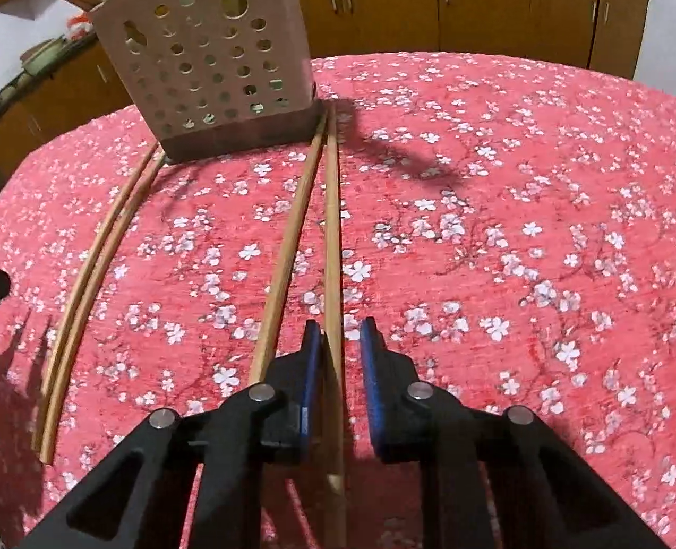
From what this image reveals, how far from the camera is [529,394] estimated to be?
108 millimetres

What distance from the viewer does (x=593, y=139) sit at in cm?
18.1

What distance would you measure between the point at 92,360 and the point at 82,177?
233 millimetres

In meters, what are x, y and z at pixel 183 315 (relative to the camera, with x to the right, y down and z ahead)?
(-0.077, 0.022, 0.151)

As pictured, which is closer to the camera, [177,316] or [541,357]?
[541,357]

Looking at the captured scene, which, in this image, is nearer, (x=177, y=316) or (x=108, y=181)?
(x=177, y=316)

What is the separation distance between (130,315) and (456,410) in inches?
6.55

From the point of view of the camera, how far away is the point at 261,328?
0.460 feet

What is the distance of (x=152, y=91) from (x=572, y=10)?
1.65 meters

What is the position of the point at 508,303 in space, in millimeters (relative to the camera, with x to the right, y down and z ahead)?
(75, 14, 130)

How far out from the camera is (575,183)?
160mm

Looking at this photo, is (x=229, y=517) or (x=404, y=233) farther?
(x=404, y=233)

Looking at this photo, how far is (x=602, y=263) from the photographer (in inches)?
5.08

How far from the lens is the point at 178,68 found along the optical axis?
0.526 ft

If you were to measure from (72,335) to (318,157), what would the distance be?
0.644 feet

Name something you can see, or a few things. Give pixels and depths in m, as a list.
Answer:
- perforated beige holder (214, 61): 0.160 m
- kitchen desk (527, 199): 0.159 m

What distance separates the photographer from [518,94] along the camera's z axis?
22.2 cm

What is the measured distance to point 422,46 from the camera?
1072mm
